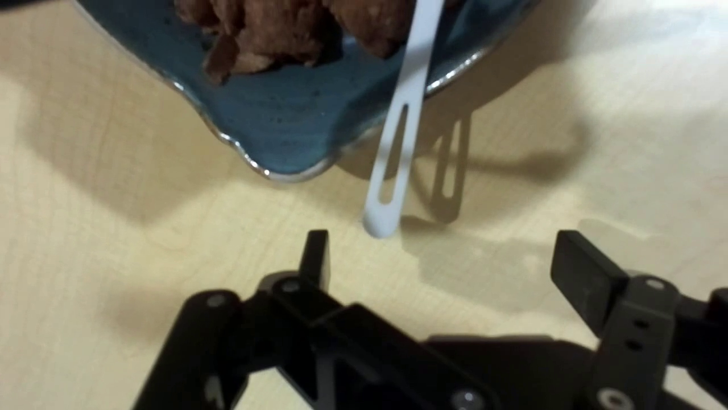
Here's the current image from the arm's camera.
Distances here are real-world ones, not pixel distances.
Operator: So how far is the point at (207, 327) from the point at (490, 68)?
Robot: 144 mm
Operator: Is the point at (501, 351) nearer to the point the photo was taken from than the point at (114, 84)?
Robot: Yes
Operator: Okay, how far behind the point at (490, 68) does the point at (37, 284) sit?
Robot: 129 mm
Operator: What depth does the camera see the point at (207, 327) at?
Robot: 97 mm
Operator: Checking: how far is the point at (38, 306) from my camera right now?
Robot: 315 mm
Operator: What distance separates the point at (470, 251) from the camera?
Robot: 226 mm
